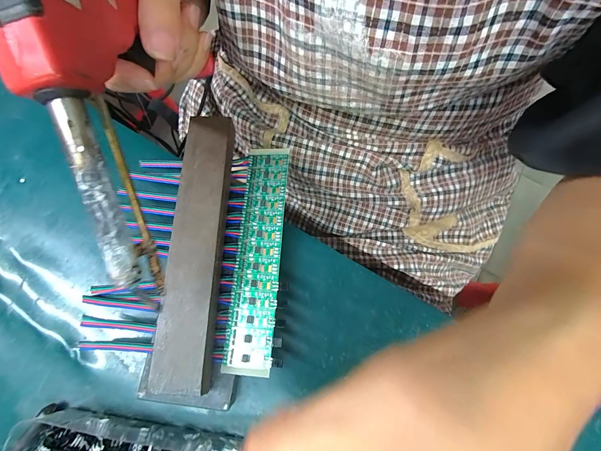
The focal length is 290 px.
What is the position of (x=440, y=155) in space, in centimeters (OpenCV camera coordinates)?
(12.8, -6.3, 26.2)

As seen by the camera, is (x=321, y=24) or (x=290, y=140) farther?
(x=290, y=140)

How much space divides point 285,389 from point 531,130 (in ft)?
0.774

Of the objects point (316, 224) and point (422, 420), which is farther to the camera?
point (316, 224)

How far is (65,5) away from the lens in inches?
4.51

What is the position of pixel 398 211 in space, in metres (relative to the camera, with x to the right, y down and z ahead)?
(0.101, -0.014, 0.296)

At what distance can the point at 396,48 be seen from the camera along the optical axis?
156 mm

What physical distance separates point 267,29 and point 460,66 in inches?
4.81

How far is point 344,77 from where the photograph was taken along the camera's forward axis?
18.6 cm

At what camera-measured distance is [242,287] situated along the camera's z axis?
202 mm

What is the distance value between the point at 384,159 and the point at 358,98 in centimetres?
7.1

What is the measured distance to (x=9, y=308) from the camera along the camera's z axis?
0.209 meters

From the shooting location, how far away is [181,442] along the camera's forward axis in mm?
182

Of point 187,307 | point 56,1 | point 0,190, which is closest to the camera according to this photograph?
point 56,1

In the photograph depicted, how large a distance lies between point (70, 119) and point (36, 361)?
18.5 cm

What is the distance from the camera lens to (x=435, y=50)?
0.151 m

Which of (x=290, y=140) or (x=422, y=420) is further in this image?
(x=290, y=140)

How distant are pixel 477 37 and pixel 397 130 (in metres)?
0.105

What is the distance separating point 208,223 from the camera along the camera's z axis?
19.6cm

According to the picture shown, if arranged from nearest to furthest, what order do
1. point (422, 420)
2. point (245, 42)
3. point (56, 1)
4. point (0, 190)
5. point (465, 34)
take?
point (422, 420), point (56, 1), point (465, 34), point (245, 42), point (0, 190)

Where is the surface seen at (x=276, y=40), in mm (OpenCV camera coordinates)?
(-16, -124, 192)

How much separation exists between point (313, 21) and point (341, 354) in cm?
21.4

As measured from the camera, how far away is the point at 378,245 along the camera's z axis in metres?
0.309
